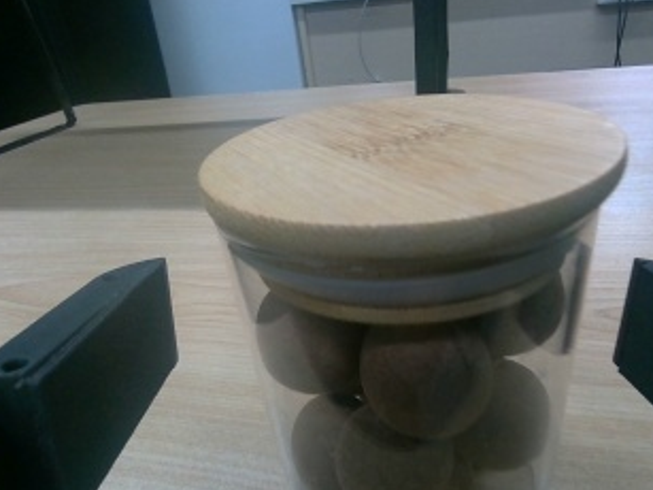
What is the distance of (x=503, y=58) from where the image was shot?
146.3cm

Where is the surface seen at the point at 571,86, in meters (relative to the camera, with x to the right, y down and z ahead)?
(0.260, -0.168, 0.474)

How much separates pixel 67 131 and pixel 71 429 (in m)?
0.606

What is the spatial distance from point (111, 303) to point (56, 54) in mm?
1757

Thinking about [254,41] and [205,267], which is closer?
[205,267]

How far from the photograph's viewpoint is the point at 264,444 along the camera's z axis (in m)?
0.140

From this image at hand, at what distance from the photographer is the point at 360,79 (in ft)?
5.376

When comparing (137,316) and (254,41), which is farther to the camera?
(254,41)

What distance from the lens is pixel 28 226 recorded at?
314 mm

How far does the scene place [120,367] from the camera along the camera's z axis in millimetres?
76

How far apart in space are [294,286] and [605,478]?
4.09 inches

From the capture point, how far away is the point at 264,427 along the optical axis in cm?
14.5

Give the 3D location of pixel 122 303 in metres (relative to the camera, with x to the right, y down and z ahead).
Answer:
(-0.033, 0.009, 0.076)

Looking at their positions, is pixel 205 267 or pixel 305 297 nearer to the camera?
pixel 305 297

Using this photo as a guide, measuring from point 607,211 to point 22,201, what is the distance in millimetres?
399

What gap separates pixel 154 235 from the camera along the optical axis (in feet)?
0.913

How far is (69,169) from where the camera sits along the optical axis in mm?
425
